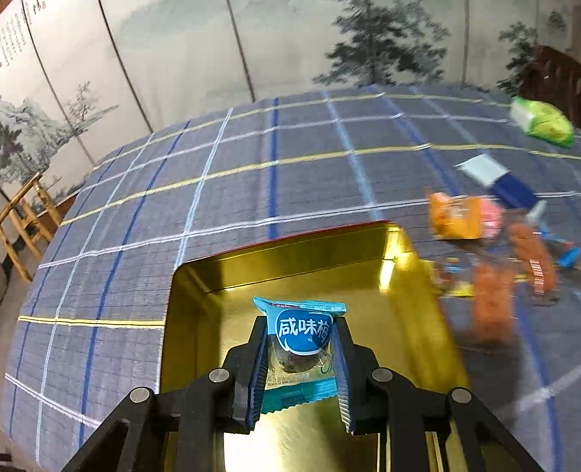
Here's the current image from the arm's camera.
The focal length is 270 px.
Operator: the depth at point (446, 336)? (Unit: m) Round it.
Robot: about 0.12 metres
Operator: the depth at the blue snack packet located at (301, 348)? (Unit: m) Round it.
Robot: about 0.10 metres
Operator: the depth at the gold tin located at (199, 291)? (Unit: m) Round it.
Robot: about 0.21 metres
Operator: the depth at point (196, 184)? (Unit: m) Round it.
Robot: about 0.36 metres
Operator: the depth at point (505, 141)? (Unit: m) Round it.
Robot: about 0.32 metres
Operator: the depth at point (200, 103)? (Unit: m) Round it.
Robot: about 1.00 metres
